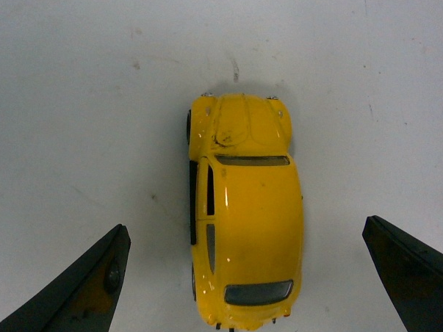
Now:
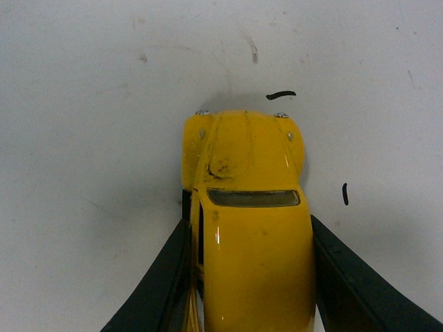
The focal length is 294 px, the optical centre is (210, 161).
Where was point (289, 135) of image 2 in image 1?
moved
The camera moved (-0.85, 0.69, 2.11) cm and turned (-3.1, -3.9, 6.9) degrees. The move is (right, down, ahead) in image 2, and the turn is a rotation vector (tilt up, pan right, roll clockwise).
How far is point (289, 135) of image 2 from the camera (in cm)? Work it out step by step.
Same point in image 1: it moved, so can't triangulate
Depth ~ 10.3 cm
